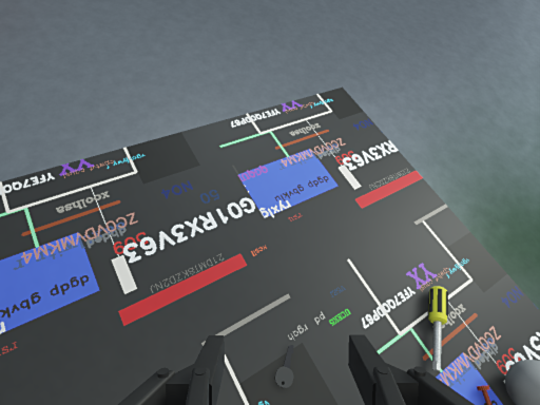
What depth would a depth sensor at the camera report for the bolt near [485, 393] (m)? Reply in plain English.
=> The camera sees the bolt near [485, 393] at a depth of 0.42 m.
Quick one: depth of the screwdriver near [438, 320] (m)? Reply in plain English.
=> From the lens, the screwdriver near [438, 320] is about 0.45 m away.
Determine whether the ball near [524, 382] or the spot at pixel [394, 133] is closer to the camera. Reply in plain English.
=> The nearer to the camera, of the ball near [524, 382] and the spot at pixel [394, 133], is the ball near [524, 382].
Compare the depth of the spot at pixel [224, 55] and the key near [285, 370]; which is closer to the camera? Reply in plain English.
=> Out of the spot at pixel [224, 55] and the key near [285, 370], closest to the camera is the key near [285, 370].
